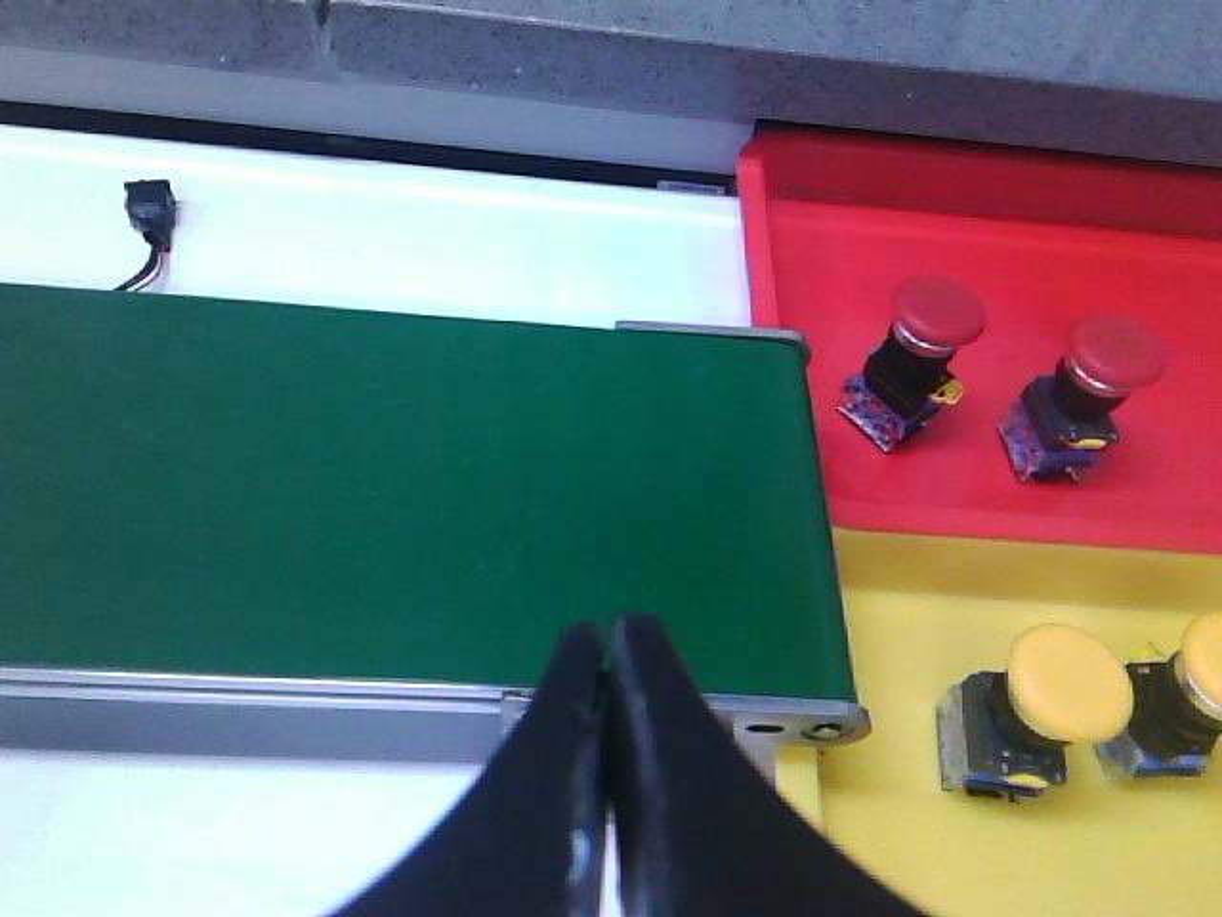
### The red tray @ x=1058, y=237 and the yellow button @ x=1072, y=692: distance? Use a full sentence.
The Euclidean distance from the red tray @ x=1058, y=237 to the yellow button @ x=1072, y=692 measures 33.2 centimetres.

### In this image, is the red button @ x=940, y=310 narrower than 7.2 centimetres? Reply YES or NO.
YES

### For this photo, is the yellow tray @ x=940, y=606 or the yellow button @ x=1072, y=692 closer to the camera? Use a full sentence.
Of the yellow tray @ x=940, y=606 and the yellow button @ x=1072, y=692, the one in front from the camera's view is the yellow button.

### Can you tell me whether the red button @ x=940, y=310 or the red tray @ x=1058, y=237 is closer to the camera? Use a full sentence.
Between the red tray @ x=1058, y=237 and the red button @ x=940, y=310, the nearer to the camera turns out to be the red button.

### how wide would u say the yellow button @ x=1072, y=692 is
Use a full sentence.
To fit around the yellow button @ x=1072, y=692, the fingers should spread 3.7 centimetres.

